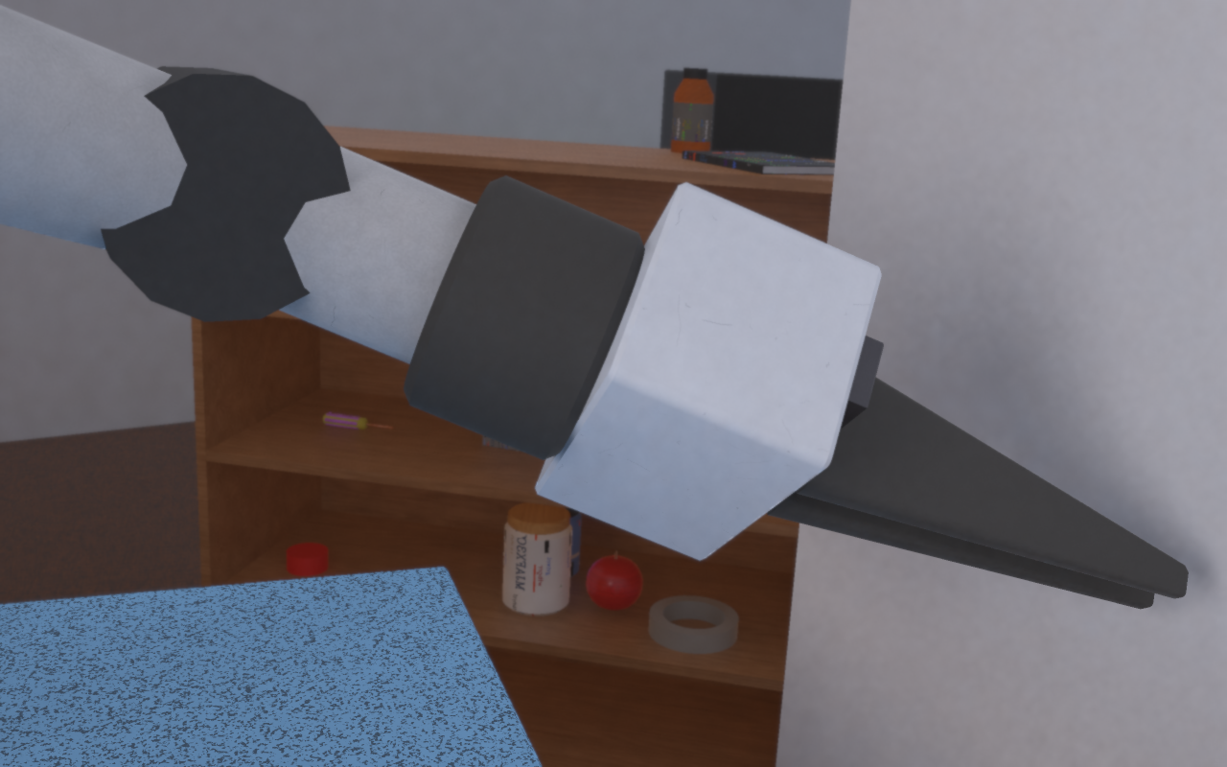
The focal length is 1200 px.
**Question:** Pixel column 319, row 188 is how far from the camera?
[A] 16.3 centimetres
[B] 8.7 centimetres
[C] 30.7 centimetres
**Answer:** [C]

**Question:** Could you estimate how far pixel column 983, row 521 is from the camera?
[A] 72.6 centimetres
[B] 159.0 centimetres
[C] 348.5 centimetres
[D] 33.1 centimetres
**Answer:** [D]

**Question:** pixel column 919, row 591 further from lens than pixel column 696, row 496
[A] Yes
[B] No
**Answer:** [A]

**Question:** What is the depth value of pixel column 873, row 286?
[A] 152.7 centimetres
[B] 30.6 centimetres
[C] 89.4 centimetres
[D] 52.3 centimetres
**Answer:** [B]

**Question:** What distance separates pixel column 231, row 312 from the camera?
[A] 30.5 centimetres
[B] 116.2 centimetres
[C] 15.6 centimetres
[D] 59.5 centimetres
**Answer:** [A]

